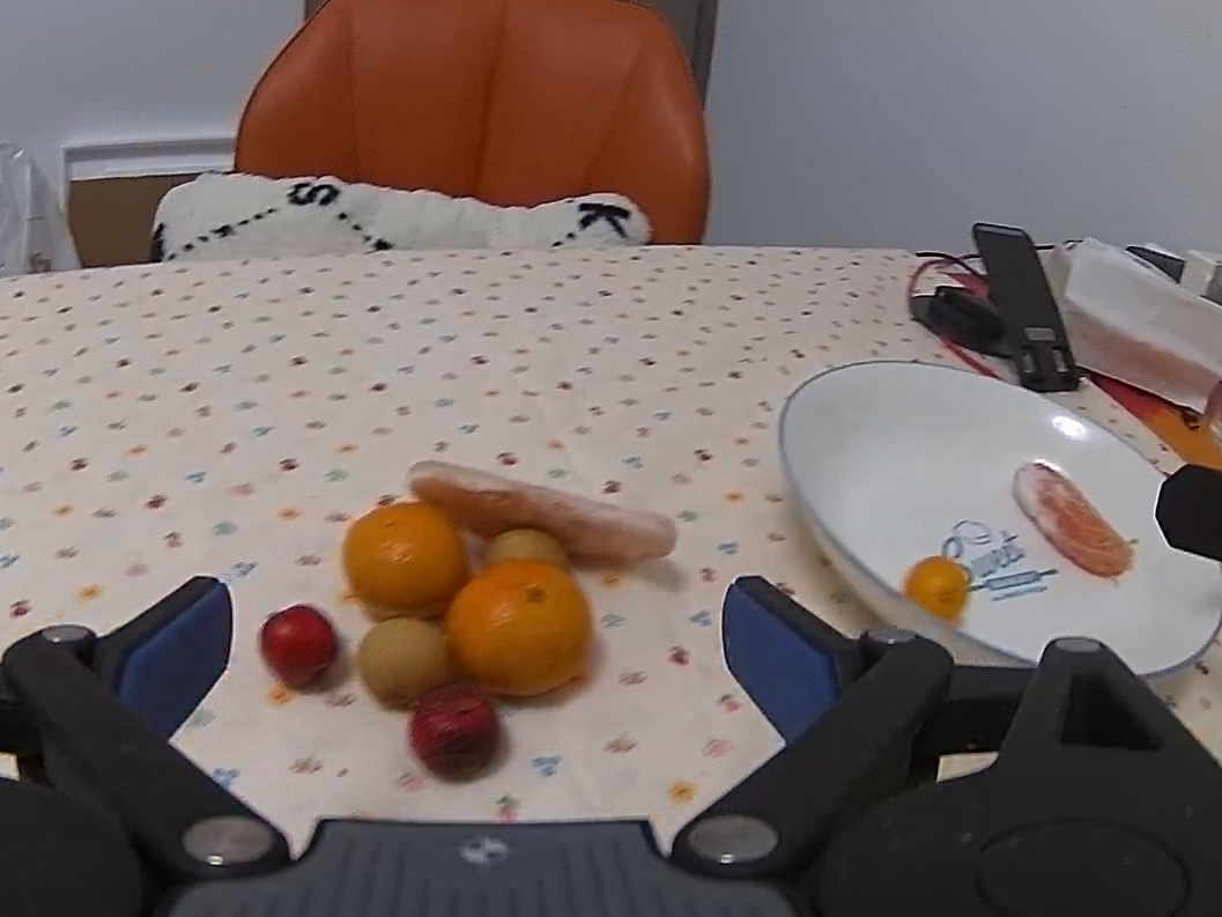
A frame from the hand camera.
Q1. To slide the peeled citrus segment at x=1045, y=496 to the nearest side edge of the photo, which way should it move, right or left?
A1. right

Q2. If this photo were rotated 180 degrees, would the peeled citrus segment end up right of centre?
A2. no

Q3. If the small orange fruit at x=519, y=626 got shoved away from the dark red fruit at x=294, y=642, would it move to the right from the camera's view?
A3. yes

Q4. Horizontally speaking, is the small orange fruit at x=519, y=626 between the dark red fruit at x=294, y=642 and the left edge of the image?
A4. no

Q5. Lit by the same flash from equal distance, which of the dark red fruit at x=294, y=642 or the small orange fruit at x=519, y=626 would block less of the light?
A5. the dark red fruit

